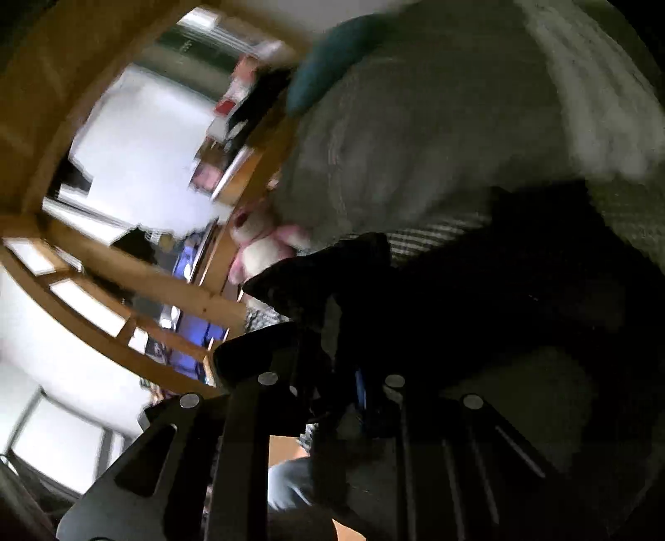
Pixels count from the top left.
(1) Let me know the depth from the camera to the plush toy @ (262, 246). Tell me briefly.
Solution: Approximately 71.2 centimetres.
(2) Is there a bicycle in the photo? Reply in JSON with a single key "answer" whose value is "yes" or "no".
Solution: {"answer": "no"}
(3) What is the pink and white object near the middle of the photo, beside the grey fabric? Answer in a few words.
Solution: A plush toy
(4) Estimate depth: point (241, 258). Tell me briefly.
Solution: Maybe 78.1 centimetres.
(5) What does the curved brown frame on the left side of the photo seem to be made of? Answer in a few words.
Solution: Wood
